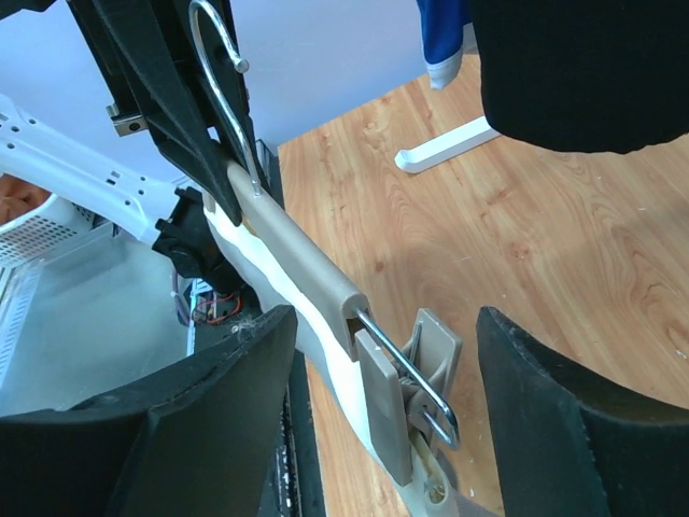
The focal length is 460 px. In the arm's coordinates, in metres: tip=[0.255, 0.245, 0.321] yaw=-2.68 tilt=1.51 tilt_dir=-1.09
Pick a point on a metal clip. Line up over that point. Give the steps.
Metal clip: at (407, 385)
Spot straight below the gripper: (516, 490)
Error right in the picture ≈ 0.005 m, after correcting for the viewing angle (in raw pixels, the point is left of the landing spot)
Error up in the picture ≈ -0.021 m, after correcting for the viewing angle (in raw pixels, the point is above the landing spot)
Picture right, in the arm's axes = (cos(yaw), sin(yaw)) = (cos(-2.68), sin(-2.68)) = (-0.895, -0.445)
Picture up, in the arm's axes = (-sin(yaw), cos(yaw)) = (0.445, -0.895)
Move = error right × picture right + error up × picture up = 0.005 × (-0.895, -0.445) + (-0.021) × (0.445, -0.895) = (-0.014, 0.017) m
Target = tip + move = (0.255, 0.245) + (-0.014, 0.017) = (0.241, 0.262) m
Distance to move = √((-0.014)² + 0.017²) = 0.022 m
Already lined up (within 0.02 m)? 0.022 ≥ 0.02, so no
